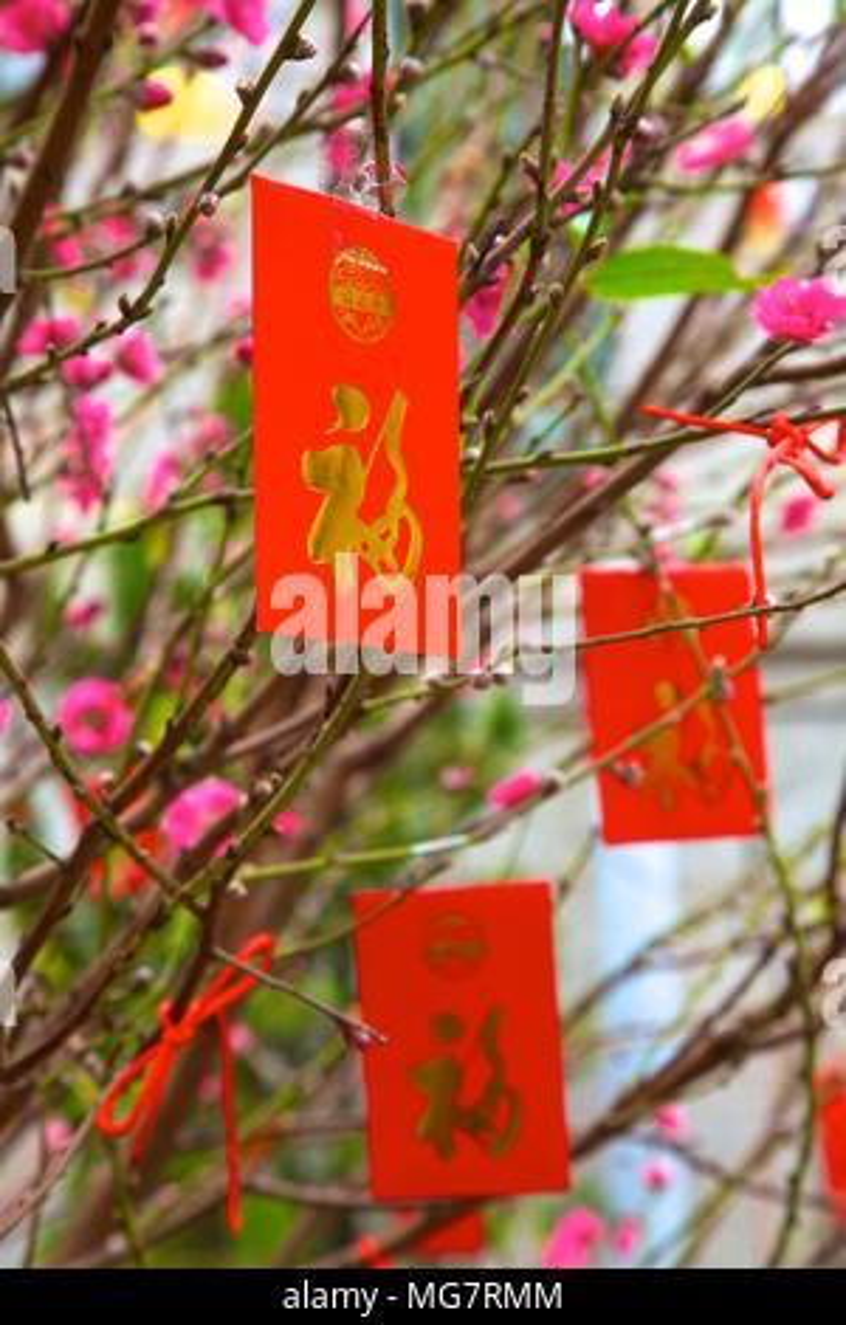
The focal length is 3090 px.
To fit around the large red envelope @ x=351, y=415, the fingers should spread 0.07 meters.
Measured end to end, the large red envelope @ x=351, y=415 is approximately 0.15 meters.
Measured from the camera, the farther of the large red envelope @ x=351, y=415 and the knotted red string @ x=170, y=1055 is the knotted red string.
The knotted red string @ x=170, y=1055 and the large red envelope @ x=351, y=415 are 0.39 meters apart.
